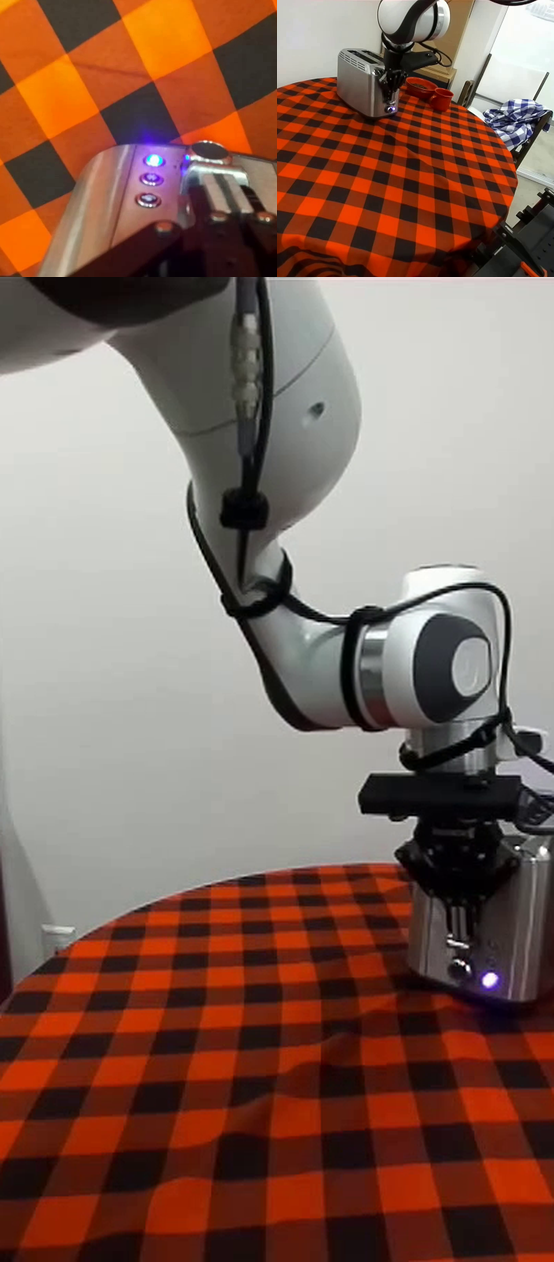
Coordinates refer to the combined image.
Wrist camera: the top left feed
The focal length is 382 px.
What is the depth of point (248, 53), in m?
0.226
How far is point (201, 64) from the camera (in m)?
0.231
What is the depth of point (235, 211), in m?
0.137
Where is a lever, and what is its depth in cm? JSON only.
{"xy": [219, 169], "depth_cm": 17.5}
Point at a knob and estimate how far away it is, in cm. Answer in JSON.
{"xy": [209, 151], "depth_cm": 19.4}
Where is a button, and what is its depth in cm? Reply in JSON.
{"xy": [153, 160], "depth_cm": 22.0}
